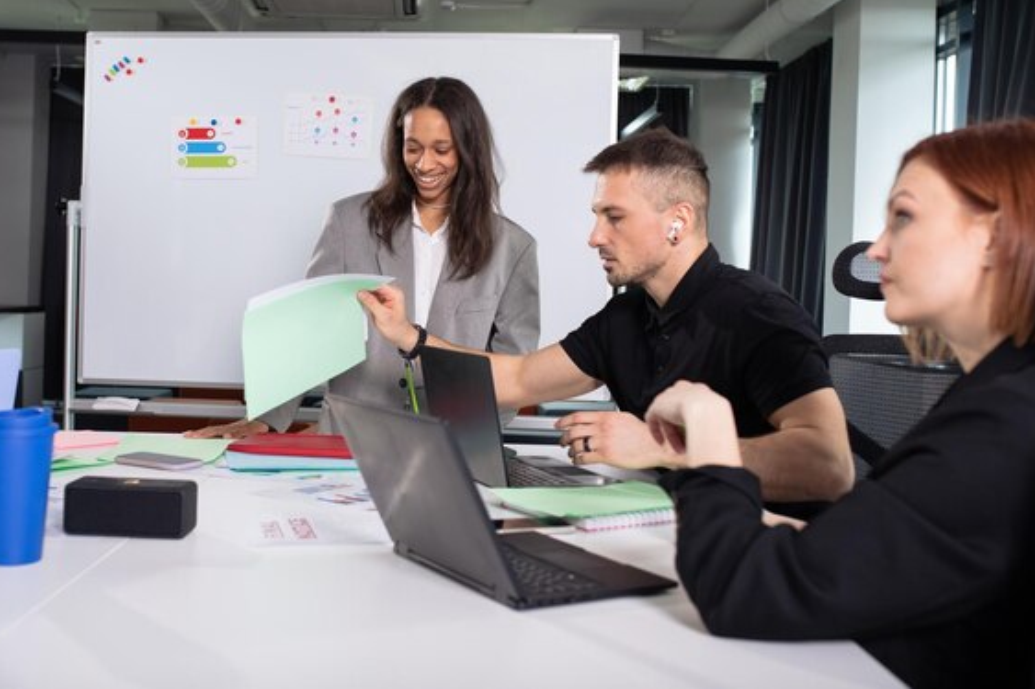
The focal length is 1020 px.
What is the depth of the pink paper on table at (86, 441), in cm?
191.6
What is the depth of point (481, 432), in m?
1.63
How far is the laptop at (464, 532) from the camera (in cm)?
107.9
